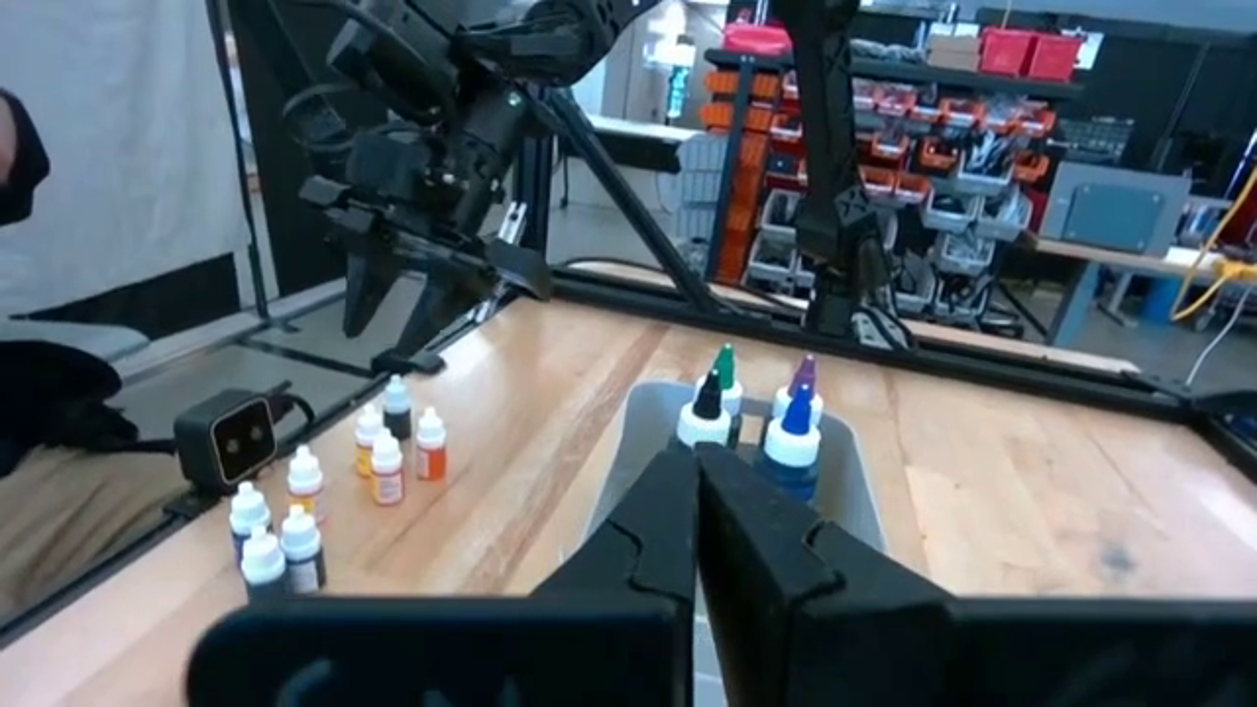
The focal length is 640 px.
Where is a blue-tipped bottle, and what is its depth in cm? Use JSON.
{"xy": [792, 440], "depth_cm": 32.9}
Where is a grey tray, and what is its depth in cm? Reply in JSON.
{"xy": [656, 399], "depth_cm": 41.0}
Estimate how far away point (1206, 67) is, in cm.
352.8
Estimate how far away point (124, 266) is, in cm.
207.2
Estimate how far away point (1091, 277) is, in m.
2.187
